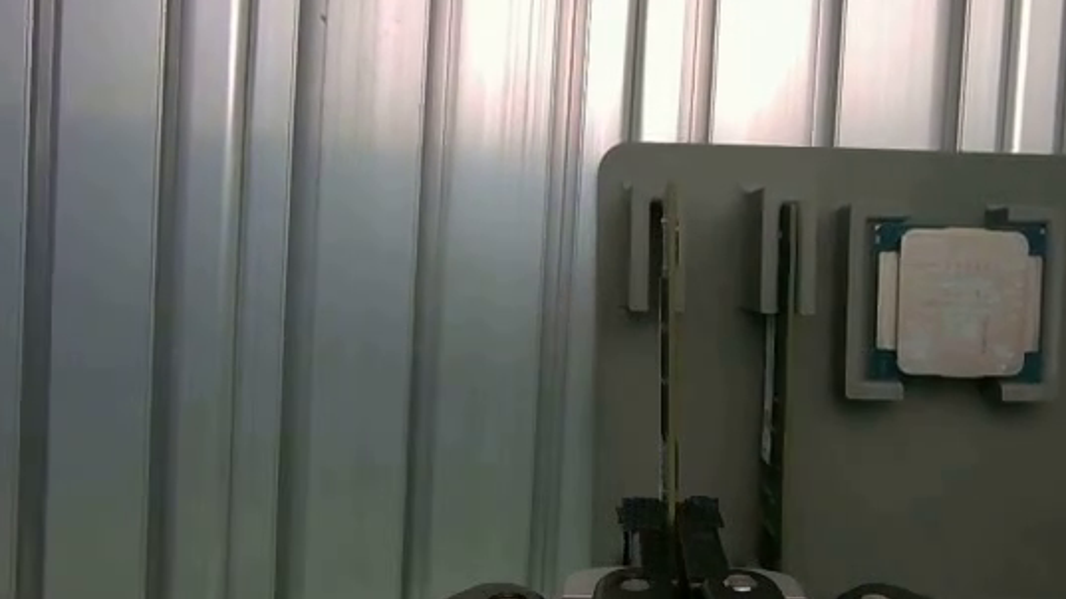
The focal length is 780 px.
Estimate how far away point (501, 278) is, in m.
0.243
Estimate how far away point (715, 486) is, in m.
0.238
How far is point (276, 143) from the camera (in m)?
0.239
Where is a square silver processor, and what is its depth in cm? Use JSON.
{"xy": [961, 292], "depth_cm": 22.6}
